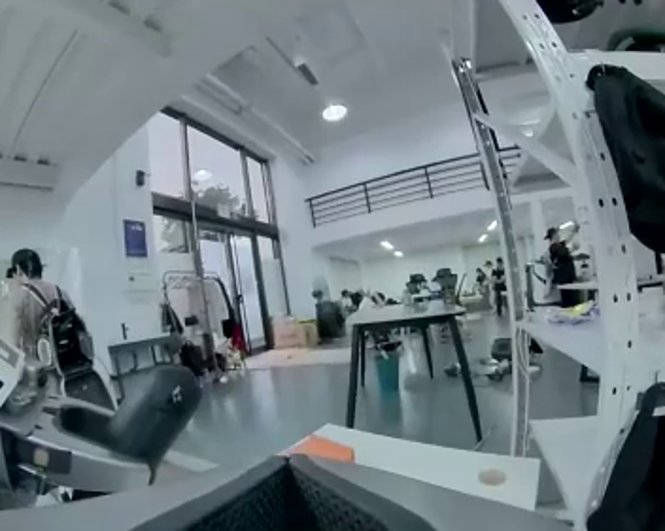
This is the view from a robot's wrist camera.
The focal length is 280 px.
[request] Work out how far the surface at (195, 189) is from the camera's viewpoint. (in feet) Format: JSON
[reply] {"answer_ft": 13}
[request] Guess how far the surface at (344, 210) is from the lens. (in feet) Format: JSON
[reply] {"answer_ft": 18}
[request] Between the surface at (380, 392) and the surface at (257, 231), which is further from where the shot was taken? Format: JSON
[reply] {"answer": "surface at (257, 231)"}
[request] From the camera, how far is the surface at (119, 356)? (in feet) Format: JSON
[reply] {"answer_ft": 8}
